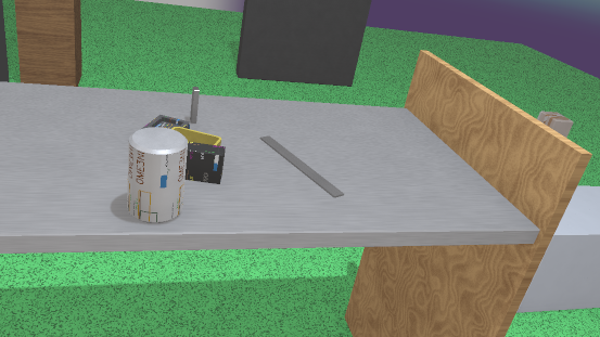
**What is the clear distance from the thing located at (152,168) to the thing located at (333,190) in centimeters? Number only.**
23.1

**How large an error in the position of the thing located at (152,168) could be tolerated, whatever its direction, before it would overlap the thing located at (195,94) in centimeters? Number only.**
25.9

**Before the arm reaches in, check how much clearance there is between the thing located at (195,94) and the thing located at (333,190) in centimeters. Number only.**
12.7

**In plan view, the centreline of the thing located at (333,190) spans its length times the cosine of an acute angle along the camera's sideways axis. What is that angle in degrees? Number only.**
53

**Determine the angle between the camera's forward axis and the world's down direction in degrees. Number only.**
62

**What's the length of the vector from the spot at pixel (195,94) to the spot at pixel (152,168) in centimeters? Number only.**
33.5

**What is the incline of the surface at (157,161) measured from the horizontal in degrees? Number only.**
90

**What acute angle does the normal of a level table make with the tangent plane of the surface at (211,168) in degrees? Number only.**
0

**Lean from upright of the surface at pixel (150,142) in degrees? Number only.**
89

